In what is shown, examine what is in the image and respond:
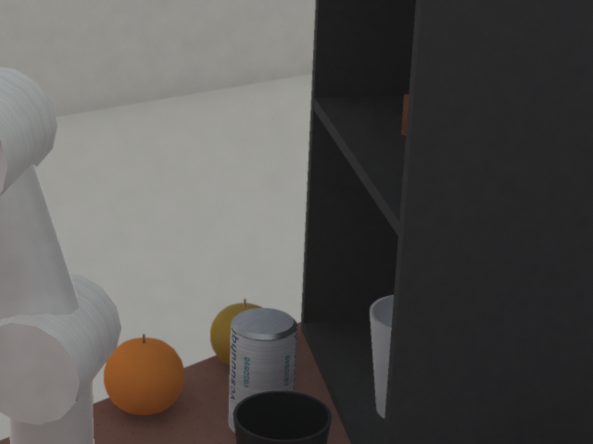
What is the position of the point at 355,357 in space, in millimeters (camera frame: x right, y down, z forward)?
(65, 151, 1490)

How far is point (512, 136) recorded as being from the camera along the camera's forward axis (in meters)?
1.113

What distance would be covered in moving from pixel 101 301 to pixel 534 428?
41.5 centimetres

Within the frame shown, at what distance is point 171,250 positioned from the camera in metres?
3.876

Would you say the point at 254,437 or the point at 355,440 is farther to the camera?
the point at 355,440

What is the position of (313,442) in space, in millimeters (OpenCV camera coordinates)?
(15, 191, 1162)

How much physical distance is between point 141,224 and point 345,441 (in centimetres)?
274.8

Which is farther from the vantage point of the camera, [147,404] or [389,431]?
[147,404]

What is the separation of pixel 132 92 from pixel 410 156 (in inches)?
161.46

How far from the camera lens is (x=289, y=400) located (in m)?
1.229

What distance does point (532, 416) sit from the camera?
1.226 metres

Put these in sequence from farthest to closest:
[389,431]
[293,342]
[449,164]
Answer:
[293,342], [389,431], [449,164]

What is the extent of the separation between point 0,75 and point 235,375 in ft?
1.361

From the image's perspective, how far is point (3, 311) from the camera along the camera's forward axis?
107.0cm

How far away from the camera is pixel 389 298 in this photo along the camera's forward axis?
138.0 centimetres

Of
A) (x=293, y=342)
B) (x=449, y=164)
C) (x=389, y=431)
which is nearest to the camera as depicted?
(x=449, y=164)

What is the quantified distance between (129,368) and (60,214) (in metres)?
2.807

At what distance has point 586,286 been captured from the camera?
3.883 ft

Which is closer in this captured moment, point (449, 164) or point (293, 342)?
point (449, 164)

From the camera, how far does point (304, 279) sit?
5.077ft

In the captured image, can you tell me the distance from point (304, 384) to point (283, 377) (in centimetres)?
14.0

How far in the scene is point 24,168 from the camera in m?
1.044

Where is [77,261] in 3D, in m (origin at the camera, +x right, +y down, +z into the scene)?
(-0.617, 0.111, 3.779)
